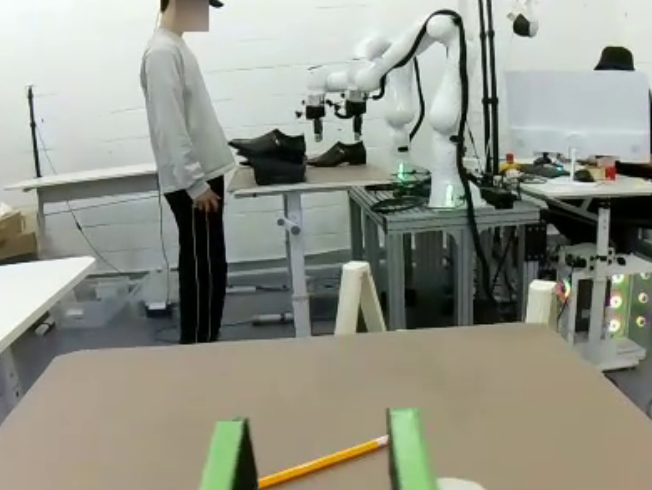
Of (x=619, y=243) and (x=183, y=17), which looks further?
(x=619, y=243)

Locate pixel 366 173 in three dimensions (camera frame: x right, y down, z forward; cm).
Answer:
(16.4, -28.8, 240.9)

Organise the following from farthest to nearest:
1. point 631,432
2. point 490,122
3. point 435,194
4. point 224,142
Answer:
point 490,122 → point 224,142 → point 435,194 → point 631,432

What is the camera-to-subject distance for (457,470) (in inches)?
17.04

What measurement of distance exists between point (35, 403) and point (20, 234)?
3.282 m

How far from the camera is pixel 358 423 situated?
20.17 inches

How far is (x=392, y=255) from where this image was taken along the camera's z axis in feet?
7.444

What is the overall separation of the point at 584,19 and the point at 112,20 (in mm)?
3295

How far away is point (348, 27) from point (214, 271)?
2.101 m

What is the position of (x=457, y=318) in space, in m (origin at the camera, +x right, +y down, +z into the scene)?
(0.544, 0.301, 2.456)

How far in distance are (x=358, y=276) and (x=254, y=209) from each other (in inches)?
115.70

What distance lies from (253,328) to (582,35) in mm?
3093

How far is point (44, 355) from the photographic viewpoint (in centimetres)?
299.5

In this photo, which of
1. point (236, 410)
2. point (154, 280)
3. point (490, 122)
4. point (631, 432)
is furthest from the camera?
point (154, 280)

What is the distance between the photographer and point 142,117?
3824mm

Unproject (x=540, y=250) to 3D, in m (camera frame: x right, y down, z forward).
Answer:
(0.888, 0.013, 2.402)

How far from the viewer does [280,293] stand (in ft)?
12.885

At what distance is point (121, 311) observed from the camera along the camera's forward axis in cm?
366.2

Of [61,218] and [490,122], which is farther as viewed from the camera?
[61,218]

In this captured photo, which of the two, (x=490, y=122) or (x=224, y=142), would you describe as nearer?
(x=224, y=142)

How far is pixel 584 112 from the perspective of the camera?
2377 mm

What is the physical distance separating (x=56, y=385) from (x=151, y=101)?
1.913 metres

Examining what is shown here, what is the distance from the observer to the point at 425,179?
2902 millimetres
